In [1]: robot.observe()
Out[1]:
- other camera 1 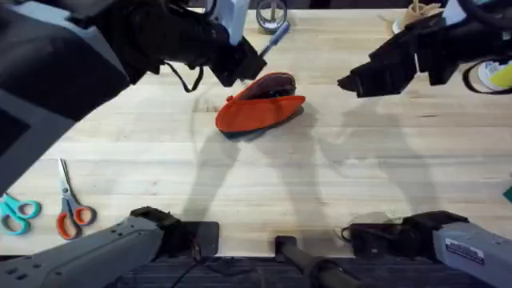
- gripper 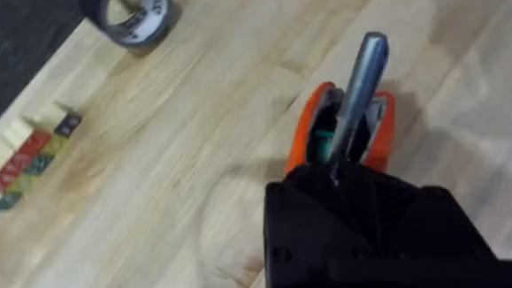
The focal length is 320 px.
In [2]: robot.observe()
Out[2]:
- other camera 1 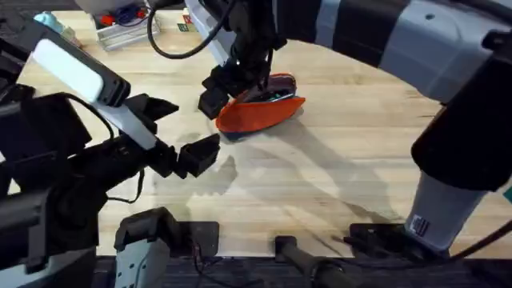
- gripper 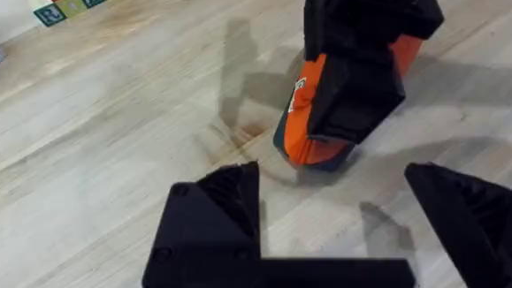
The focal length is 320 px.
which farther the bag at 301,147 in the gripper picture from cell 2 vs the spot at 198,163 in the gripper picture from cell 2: The spot at 198,163 in the gripper picture from cell 2.
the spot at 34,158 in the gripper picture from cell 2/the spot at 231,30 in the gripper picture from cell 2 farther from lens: The spot at 231,30 in the gripper picture from cell 2.
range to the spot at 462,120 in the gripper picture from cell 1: 14.9 inches.
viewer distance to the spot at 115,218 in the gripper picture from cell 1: 15.9 inches.
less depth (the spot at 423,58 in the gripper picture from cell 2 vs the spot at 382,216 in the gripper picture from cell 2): The spot at 382,216 in the gripper picture from cell 2.
